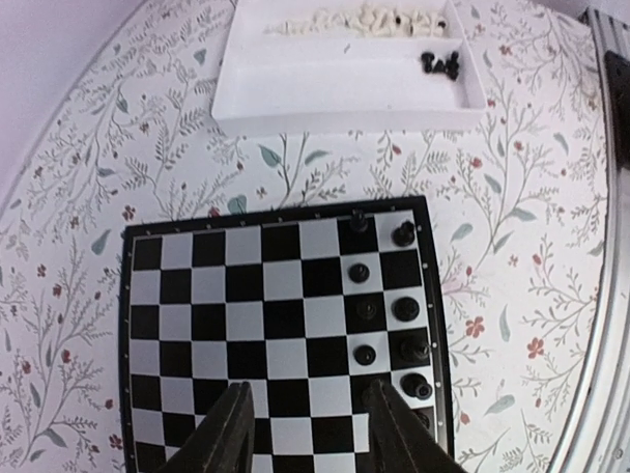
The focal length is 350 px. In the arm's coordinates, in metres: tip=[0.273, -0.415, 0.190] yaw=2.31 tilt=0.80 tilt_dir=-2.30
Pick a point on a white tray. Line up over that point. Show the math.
White tray: pixel (337, 81)
Going straight down, the gripper lands at: (333, 363)
Error right in the picture ~ 0.009 m
Error up in the picture ~ 0.279 m
Picture right, in the arm's axes = (cos(yaw), sin(yaw)) = (cos(2.31), sin(2.31)) = (-0.674, 0.739)
Picture up, in the arm's axes = (-sin(yaw), cos(yaw)) = (-0.739, -0.674)
Move = error right * picture right + error up * picture up = 0.009 * (-0.674, 0.739) + 0.279 * (-0.739, -0.674) = (-0.212, -0.181) m
Goal = tip + move = (0.273, -0.415) + (-0.212, -0.181) = (0.061, -0.596) m
Length of the move = sqrt((-0.212)**2 + (-0.181)**2) = 0.279 m
Lined up to begin with (within 0.02 m)? 0.279 >= 0.02, so no
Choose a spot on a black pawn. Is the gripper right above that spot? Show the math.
Black pawn: pixel (365, 354)
Going straight down, the gripper lands at: (333, 363)
Error right in the picture ~ 0.024 m
Error up in the picture ~ 0.007 m
Picture right, in the arm's axes = (cos(yaw), sin(yaw)) = (cos(2.31), sin(2.31)) = (-0.674, 0.739)
Picture up, in the arm's axes = (-sin(yaw), cos(yaw)) = (-0.739, -0.674)
Move = error right * picture right + error up * picture up = 0.024 * (-0.674, 0.739) + 0.007 * (-0.739, -0.674) = (-0.021, 0.013) m
Goal = tip + move = (0.273, -0.415) + (-0.021, 0.013) = (0.252, -0.402) m
Length of the move = sqrt((-0.021)**2 + 0.013**2) = 0.025 m
Lined up (within 0.02 m)? 0.025 >= 0.02, so no
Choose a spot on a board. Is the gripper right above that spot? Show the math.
Board: pixel (249, 297)
Going straight down, the gripper lands at: (333, 363)
Error right in the picture ~ -0.068 m
Error up in the picture ~ 0.052 m
Picture right, in the arm's axes = (cos(yaw), sin(yaw)) = (cos(2.31), sin(2.31)) = (-0.674, 0.739)
Picture up, in the arm's axes = (-sin(yaw), cos(yaw)) = (-0.739, -0.674)
Move = error right * picture right + error up * picture up = -0.068 * (-0.674, 0.739) + 0.052 * (-0.739, -0.674) = (0.007, -0.085) m
Goal = tip + move = (0.273, -0.415) + (0.007, -0.085) = (0.280, -0.500) m
Length of the move = sqrt(0.007**2 + (-0.085)**2) = 0.085 m
Lined up (within 0.02 m)? 0.085 >= 0.02, so no
